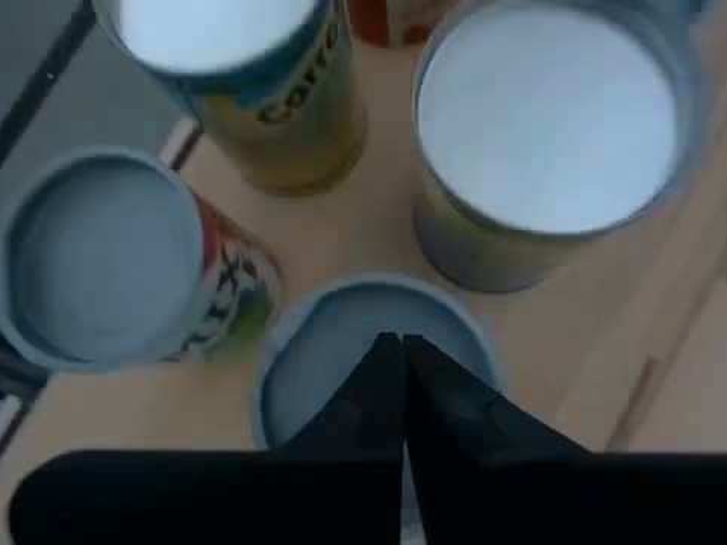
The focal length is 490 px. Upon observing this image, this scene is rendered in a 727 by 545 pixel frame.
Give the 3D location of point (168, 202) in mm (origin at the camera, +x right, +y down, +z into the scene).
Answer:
(-55, -20, 140)

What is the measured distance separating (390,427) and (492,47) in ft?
0.332

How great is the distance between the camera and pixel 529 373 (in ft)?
0.651

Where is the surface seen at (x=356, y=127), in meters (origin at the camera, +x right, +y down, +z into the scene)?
(-0.003, -0.058, 0.197)

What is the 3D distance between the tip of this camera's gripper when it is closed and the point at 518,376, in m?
0.106

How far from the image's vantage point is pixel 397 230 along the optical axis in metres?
0.214

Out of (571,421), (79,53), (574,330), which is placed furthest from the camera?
(79,53)

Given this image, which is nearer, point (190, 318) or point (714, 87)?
point (190, 318)

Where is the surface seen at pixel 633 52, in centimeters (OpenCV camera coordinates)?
(6.5, -5.3, 11.7)

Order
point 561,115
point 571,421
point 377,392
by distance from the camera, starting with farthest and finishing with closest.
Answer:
point 571,421 → point 561,115 → point 377,392

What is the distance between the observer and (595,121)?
0.378ft

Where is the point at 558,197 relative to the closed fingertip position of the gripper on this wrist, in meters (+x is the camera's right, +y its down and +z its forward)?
(0.034, -0.037, 0.003)

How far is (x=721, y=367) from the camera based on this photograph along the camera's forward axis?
23.2 cm

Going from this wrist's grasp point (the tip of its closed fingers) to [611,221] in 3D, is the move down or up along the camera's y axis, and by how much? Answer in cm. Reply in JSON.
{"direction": "up", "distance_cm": 3.2}

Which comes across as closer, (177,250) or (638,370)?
(177,250)

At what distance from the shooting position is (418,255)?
0.212m

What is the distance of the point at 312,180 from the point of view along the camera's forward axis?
0.673ft

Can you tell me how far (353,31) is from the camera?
228mm

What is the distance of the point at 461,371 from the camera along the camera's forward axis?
8.5 cm

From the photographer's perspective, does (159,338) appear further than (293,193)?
No

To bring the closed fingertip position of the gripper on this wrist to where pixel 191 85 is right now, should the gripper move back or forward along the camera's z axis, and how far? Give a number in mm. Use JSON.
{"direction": "forward", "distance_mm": 23}

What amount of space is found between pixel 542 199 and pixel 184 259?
95 millimetres

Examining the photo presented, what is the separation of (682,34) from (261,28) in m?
0.104

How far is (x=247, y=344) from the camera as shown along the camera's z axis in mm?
194

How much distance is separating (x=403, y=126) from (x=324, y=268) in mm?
74

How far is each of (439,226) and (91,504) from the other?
128mm

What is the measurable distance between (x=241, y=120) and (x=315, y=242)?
0.077 metres
